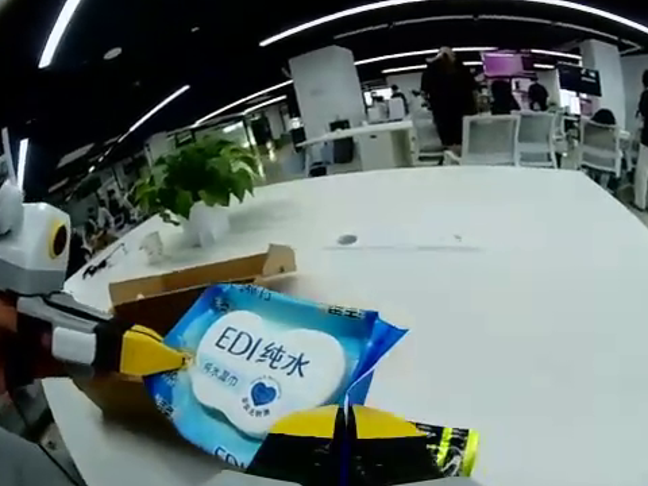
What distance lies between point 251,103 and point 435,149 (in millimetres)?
4293

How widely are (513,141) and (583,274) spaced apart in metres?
1.865

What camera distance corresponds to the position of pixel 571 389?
16.4cm

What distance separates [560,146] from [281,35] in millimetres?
3991

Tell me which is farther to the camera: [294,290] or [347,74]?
[347,74]

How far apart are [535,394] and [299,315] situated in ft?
0.739

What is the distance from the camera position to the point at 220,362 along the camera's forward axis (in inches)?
6.25

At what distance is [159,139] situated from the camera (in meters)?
5.192

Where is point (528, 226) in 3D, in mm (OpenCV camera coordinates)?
(387, -43, 445)

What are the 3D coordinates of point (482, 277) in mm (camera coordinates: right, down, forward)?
(221, 44, 354)

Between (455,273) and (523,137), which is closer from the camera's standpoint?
(455,273)

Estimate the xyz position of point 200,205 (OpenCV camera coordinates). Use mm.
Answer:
(-341, -108, 737)

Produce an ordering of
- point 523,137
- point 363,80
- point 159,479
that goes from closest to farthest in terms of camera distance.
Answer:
point 159,479 → point 523,137 → point 363,80

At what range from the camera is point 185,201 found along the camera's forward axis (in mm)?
637

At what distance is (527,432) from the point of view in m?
0.152

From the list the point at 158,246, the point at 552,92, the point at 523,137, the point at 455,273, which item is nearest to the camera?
the point at 455,273

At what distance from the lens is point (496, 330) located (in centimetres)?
26.6

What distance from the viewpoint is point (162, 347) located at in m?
0.164

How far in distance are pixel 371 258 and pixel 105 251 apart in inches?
63.65

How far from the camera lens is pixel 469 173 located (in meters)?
0.813

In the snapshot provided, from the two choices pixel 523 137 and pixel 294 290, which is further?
pixel 523 137

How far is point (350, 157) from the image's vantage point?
15.100ft
